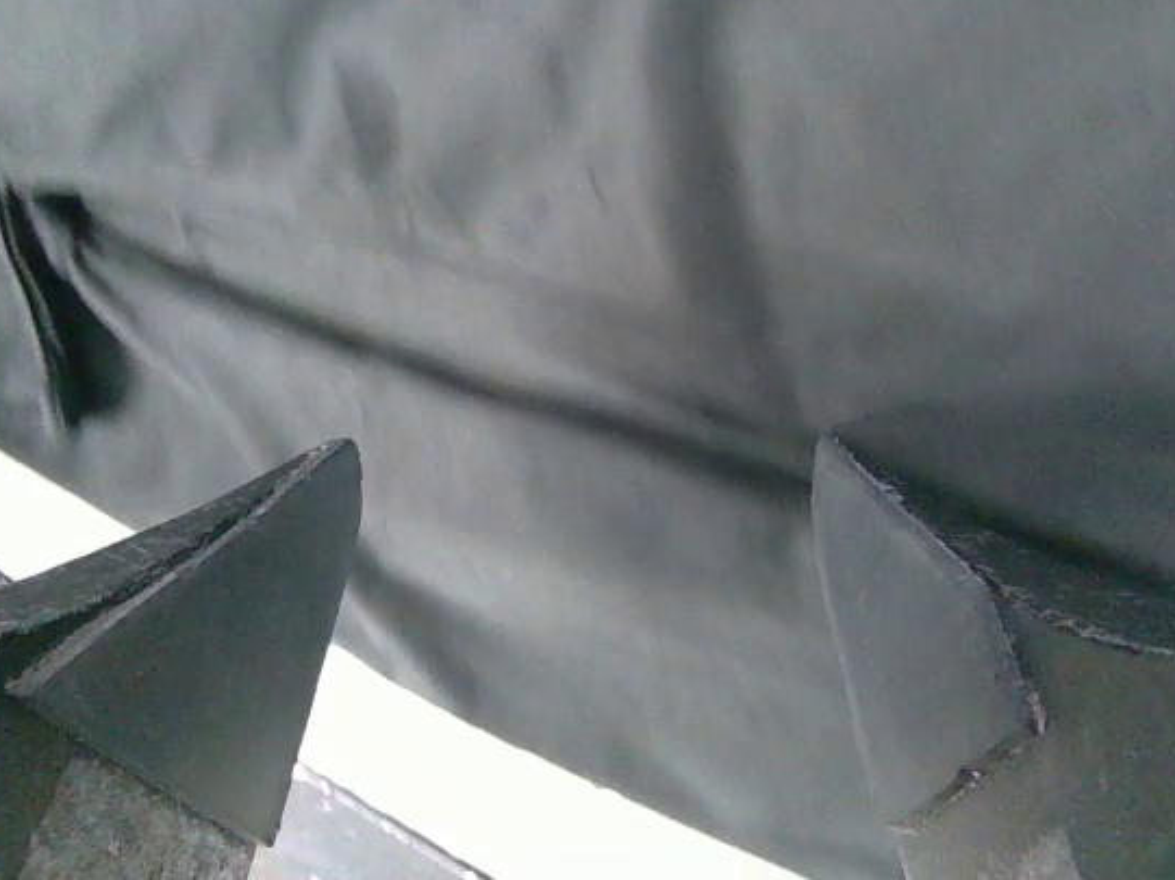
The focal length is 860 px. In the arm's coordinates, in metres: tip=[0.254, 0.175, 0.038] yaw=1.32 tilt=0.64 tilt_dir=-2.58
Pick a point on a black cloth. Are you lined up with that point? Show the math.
Black cloth: pixel (583, 172)
Spot straight below the gripper: (652, 394)
Error right in the image ≈ -0.014 m
Error up in the image ≈ 0.044 m
Image right, in the arm's axes = (cos(yaw), sin(yaw)) = (cos(1.32), sin(1.32)) = (0.248, 0.969)
Image up, in the arm's axes = (-sin(yaw), cos(yaw)) = (-0.969, 0.248)
Move = error right × image right + error up × image up = -0.014 × (0.248, 0.969) + 0.044 × (-0.969, 0.248) = (-0.046, -0.003) m
New position = tip + move = (0.254, 0.175) + (-0.046, -0.003) = (0.208, 0.172) m
Length of the move = √((-0.046)² + (-0.003)²) = 0.046 m
Lined up (within 0.02 m)? 0.046 ≥ 0.02, so no
